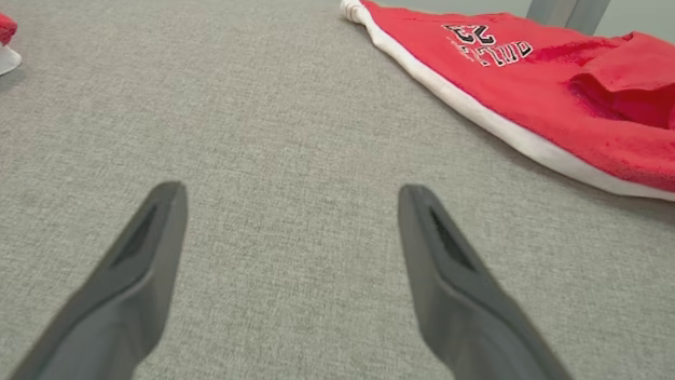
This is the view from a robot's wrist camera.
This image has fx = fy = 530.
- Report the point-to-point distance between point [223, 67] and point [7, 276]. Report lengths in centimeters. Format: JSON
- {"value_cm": 17.7}
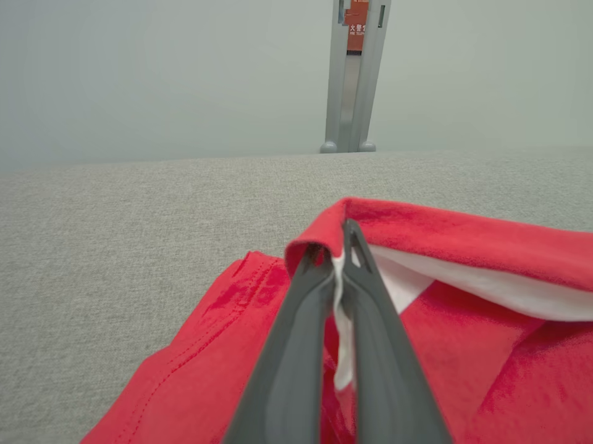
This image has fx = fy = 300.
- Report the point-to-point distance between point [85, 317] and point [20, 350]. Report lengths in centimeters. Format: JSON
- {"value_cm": 3.2}
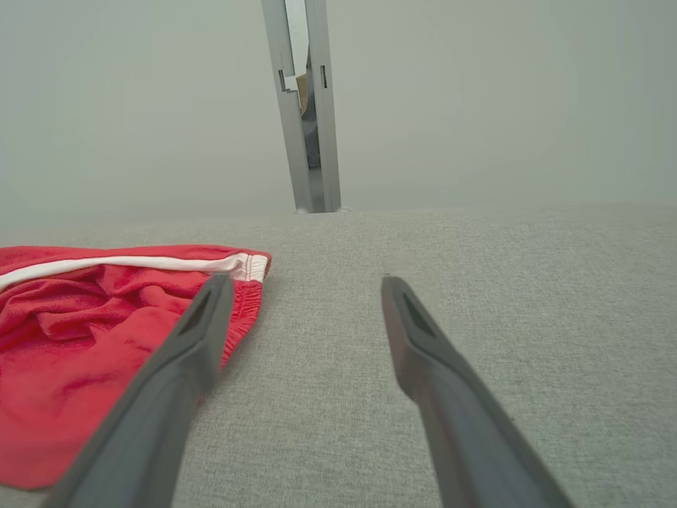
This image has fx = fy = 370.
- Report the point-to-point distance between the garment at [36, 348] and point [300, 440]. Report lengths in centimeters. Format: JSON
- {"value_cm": 22.4}
